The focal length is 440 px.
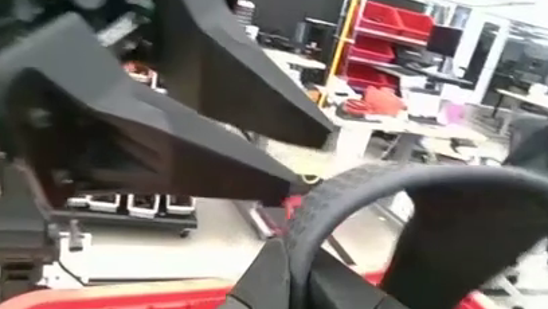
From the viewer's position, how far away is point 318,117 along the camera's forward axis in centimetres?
14.2

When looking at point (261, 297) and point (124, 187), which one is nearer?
point (261, 297)

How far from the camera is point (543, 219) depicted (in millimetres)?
113

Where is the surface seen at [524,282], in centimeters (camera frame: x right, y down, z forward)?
(151.8, 78.1, 266.4)

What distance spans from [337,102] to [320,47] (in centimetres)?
204.2

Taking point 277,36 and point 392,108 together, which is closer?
point 392,108

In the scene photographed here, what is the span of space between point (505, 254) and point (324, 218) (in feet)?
0.201

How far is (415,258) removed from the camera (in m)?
0.126

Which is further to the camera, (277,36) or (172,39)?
(277,36)

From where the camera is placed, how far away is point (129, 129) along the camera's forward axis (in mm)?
121

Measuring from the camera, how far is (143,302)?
1.138ft

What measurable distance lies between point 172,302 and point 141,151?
26.2 cm

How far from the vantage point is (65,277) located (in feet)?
1.973

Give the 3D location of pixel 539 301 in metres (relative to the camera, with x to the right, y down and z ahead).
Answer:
(1.537, 0.856, 2.542)

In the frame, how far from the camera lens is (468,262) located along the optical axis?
123 millimetres

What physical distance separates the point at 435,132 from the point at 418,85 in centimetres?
42.5

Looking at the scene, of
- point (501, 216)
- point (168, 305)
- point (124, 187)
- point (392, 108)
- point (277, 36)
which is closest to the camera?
point (501, 216)

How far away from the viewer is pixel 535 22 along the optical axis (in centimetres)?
525.1

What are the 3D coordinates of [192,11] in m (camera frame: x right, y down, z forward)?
(-0.027, -0.048, 0.147)

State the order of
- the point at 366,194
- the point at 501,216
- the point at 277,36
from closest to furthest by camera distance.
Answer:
the point at 366,194
the point at 501,216
the point at 277,36

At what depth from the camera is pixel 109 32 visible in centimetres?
15.2

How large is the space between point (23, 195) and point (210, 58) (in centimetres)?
45.4

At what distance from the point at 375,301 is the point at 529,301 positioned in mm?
2966
